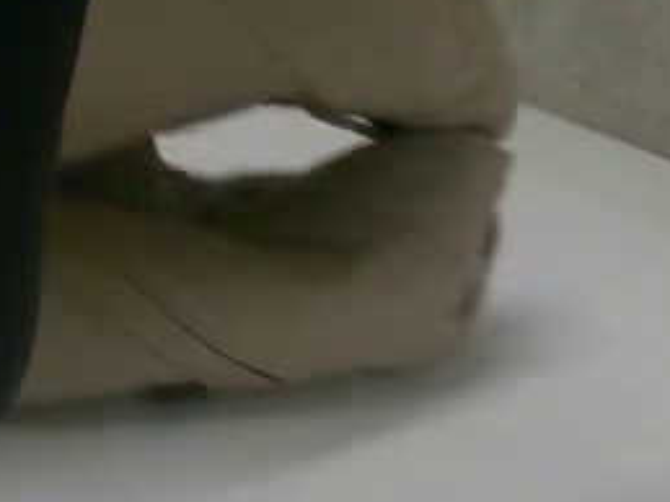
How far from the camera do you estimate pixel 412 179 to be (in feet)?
1.150

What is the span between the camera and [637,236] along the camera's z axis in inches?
21.80

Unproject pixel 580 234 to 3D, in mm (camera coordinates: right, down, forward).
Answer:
(132, -9, 537)

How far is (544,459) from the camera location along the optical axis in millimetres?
309

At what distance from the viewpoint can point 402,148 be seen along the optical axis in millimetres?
356

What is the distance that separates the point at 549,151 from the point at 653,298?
276mm

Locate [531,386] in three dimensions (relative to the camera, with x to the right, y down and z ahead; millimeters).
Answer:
(70, 48, 356)

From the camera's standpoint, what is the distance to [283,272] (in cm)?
32.8

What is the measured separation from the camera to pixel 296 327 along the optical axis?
0.328m

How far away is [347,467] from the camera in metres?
0.296

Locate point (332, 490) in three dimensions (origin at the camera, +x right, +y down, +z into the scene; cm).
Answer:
(0.0, 6.7, 28.5)

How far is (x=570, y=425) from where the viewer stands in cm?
33.1

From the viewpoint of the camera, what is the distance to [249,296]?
32.1 cm

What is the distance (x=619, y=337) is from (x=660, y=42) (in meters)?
0.416
